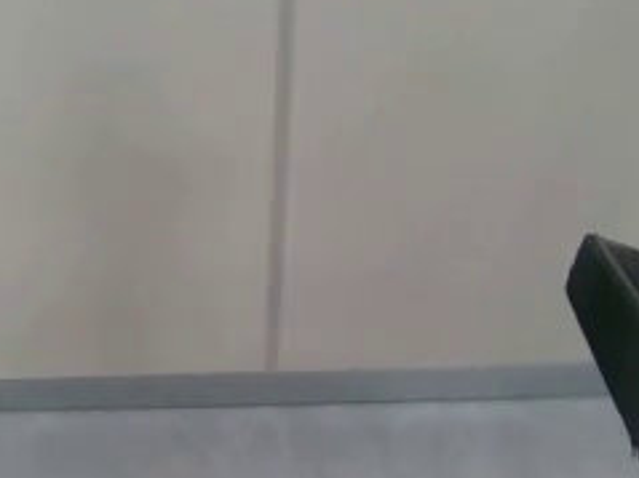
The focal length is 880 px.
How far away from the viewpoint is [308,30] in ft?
1.980

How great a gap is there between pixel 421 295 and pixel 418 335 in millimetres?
49

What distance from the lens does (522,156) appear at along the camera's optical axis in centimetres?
69.3

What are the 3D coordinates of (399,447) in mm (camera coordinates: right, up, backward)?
(77, -211, -893)

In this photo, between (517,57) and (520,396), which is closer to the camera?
(517,57)

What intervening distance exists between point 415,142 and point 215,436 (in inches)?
15.14

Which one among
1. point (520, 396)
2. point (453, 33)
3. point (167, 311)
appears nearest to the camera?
point (453, 33)

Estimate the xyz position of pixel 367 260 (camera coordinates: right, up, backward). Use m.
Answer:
(0.036, -0.018, -0.739)

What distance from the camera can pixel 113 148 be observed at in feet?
2.099

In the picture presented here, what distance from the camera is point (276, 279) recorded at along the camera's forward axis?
0.741 meters

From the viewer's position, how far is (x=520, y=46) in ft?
2.081

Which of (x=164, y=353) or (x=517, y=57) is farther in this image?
(x=164, y=353)

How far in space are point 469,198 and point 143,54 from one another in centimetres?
27.9

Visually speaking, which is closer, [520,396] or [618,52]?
[618,52]

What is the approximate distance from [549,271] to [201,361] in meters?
0.311

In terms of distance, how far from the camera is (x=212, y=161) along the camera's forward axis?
2.159 ft

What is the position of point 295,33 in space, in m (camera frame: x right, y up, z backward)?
(-0.019, 0.138, -0.604)

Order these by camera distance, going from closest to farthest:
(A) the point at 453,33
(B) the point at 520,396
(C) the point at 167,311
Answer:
(A) the point at 453,33, (C) the point at 167,311, (B) the point at 520,396

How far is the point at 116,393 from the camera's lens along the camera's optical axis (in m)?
0.883

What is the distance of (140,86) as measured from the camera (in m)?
0.612

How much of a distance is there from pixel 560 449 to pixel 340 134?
445mm

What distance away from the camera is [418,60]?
63.0 cm

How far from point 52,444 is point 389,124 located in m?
0.471
